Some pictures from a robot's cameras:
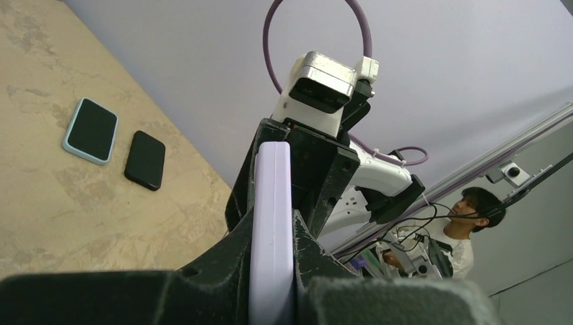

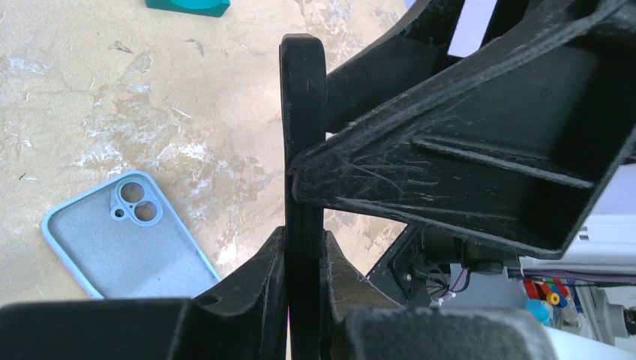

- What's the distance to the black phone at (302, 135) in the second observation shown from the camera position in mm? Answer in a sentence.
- The estimated depth of the black phone at (302, 135) in the second observation shown from the camera is 89 millimetres.
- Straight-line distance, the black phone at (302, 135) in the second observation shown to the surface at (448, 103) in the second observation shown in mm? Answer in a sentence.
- The 3D distance between the black phone at (302, 135) in the second observation shown and the surface at (448, 103) in the second observation shown comes to 39 millimetres.
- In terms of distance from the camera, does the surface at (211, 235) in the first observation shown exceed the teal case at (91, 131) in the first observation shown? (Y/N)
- Y.
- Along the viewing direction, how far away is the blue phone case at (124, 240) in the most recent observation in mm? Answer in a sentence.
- The distance from the camera to the blue phone case at (124, 240) in the most recent observation is 239 millimetres.
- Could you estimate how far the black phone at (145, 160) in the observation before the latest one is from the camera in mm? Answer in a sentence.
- The z-distance from the camera to the black phone at (145, 160) in the observation before the latest one is 613 millimetres.
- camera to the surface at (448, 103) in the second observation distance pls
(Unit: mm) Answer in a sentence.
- The camera sees the surface at (448, 103) in the second observation at a depth of 83 millimetres.
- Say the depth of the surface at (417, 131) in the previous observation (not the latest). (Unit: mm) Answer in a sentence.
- Measured from the camera, the surface at (417, 131) in the previous observation (not the latest) is 763 millimetres away.
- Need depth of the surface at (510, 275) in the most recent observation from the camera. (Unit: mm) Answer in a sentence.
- The picture puts the surface at (510, 275) in the most recent observation at a depth of 740 millimetres.
